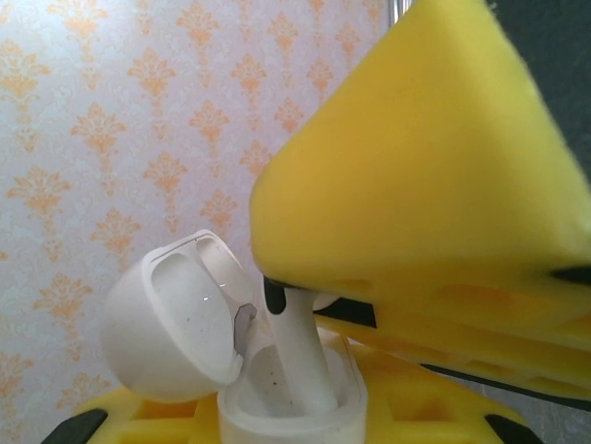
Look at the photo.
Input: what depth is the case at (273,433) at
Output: about 5.2 cm
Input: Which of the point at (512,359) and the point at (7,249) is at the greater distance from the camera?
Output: the point at (7,249)
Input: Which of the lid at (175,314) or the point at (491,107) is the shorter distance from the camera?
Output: the point at (491,107)
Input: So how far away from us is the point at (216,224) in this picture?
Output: about 57.3 cm
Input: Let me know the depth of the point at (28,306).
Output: about 43.2 cm
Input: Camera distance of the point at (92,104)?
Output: about 44.8 cm
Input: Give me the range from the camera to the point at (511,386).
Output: about 8.1 cm
